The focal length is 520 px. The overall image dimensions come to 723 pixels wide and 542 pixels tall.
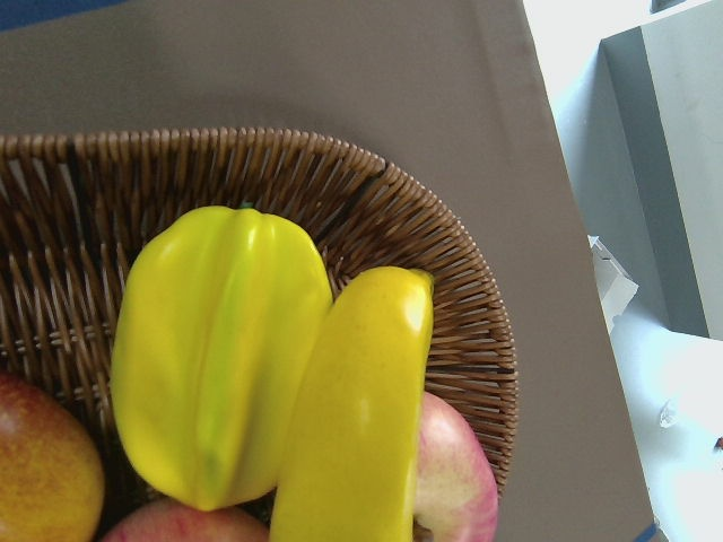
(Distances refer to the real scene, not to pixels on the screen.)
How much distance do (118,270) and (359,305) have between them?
98mm

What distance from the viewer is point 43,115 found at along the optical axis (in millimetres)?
191

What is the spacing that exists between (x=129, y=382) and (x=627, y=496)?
0.334 m

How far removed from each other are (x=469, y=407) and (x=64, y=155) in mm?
194

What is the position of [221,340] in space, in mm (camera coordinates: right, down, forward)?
(-43, 22, 159)

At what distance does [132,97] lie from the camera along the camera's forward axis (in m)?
0.202

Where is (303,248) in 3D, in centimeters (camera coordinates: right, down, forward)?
(-2.0, -0.7, 17.9)

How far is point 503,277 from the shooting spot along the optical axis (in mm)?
287

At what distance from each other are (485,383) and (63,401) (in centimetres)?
17.8

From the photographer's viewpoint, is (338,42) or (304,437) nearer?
(304,437)

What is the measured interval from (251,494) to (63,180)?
0.392 ft

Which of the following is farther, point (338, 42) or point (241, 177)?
point (338, 42)

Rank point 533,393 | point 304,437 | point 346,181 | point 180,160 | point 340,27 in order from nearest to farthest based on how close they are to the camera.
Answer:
point 304,437 → point 180,160 → point 346,181 → point 340,27 → point 533,393

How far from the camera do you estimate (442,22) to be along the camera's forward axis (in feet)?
0.840

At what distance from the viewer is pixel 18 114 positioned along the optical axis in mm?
187

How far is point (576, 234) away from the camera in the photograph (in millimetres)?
308

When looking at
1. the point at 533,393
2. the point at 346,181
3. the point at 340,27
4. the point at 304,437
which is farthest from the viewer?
the point at 533,393

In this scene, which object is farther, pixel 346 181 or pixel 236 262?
pixel 346 181

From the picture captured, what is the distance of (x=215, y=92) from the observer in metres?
0.215

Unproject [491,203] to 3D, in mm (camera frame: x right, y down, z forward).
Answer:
(70, -35, 279)

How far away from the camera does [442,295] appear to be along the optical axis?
23.6 cm

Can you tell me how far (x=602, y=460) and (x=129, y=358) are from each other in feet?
0.989

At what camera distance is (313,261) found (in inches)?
7.09
